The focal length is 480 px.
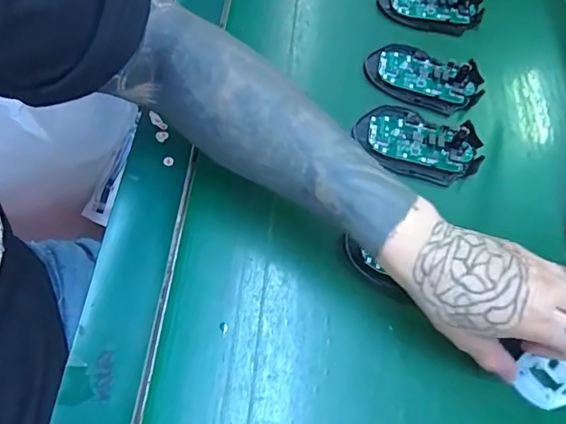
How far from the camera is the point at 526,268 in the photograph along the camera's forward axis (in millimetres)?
296

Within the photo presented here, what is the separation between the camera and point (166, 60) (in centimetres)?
31.2

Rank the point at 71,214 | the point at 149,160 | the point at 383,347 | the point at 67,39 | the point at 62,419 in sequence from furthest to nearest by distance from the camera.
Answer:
1. the point at 71,214
2. the point at 149,160
3. the point at 383,347
4. the point at 62,419
5. the point at 67,39

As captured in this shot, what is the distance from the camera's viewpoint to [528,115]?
1.583ft

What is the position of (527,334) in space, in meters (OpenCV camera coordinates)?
(0.150, 0.075, 0.292)

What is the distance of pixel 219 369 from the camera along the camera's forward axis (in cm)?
32.8

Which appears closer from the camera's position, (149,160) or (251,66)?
(251,66)

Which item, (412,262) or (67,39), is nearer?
(67,39)

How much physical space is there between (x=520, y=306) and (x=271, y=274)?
0.171 m

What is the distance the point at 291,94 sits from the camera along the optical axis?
328 mm

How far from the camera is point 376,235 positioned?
30.7 centimetres

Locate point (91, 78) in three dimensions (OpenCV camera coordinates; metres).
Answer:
(-0.120, -0.084, 0.299)

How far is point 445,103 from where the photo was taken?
46.9cm

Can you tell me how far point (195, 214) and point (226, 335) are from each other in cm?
10.4

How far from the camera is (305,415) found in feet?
1.062

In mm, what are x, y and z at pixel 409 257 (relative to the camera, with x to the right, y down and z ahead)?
(81, 29, 307)

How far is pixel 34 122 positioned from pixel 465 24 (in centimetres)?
52.0

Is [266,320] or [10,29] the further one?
[266,320]

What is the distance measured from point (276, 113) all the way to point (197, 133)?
0.197ft

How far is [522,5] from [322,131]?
426mm

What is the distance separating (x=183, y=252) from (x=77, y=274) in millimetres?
163

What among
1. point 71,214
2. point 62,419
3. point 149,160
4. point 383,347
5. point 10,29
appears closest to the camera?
point 10,29

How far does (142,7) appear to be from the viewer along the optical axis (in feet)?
0.951
